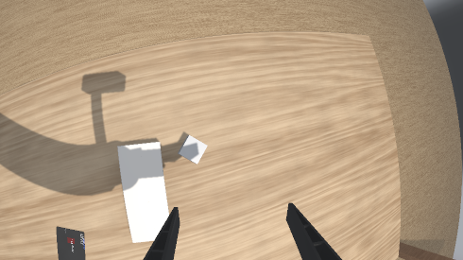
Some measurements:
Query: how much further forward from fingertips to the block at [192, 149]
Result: 18.3 centimetres in the pointing direction.
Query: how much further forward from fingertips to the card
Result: 10.6 centimetres in the pointing direction.
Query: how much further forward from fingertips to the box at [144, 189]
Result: 14.9 centimetres in the pointing direction.
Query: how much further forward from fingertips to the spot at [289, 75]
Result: 30.0 centimetres in the pointing direction.
